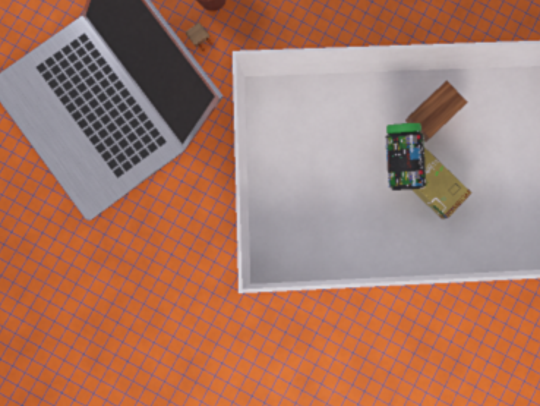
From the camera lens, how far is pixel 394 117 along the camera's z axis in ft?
4.552

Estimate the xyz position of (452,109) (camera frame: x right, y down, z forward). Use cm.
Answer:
(33.7, -17.2, 132.9)

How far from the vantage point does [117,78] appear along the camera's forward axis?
1412 millimetres

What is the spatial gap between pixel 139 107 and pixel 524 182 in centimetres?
74.0

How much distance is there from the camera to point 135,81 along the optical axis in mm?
1400

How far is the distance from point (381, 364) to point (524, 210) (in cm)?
39.2

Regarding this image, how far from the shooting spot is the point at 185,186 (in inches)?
55.35

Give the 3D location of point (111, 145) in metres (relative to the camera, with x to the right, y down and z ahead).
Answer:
(-0.291, -0.108, 1.406)

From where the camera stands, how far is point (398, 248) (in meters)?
1.373

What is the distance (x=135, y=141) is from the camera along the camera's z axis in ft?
4.606

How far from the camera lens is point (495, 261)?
4.467 ft

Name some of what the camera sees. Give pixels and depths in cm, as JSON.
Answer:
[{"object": "laptop", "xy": [109, 94], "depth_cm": 141.1}]

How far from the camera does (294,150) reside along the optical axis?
1395 mm
